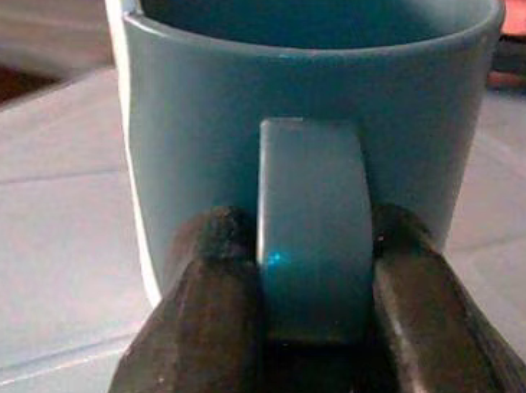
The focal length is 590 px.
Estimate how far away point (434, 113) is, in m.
0.097
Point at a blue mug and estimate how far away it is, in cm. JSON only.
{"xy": [303, 87], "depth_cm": 8.6}
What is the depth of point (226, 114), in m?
0.091
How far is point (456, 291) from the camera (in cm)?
6.8
